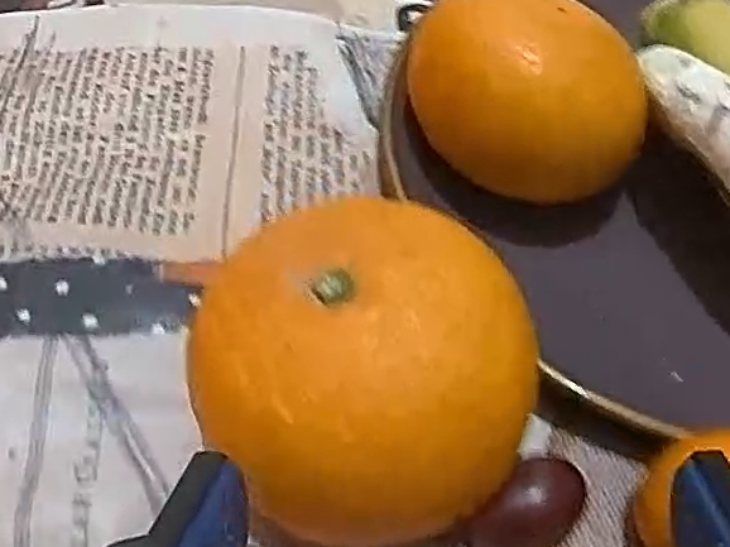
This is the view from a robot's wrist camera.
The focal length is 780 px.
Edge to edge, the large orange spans 0.061 m.
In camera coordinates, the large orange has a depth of 0.121 m.
